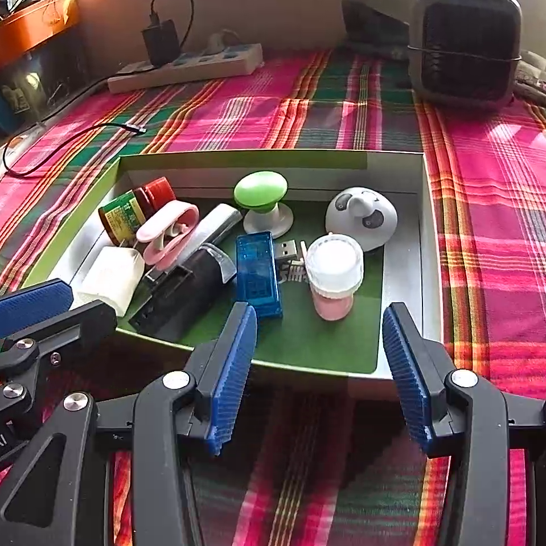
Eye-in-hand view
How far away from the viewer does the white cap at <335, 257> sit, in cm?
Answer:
17 centimetres
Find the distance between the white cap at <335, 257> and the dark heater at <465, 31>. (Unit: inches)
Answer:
11 inches
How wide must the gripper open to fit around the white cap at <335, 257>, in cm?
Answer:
3 centimetres
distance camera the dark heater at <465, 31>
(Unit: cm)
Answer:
28 centimetres
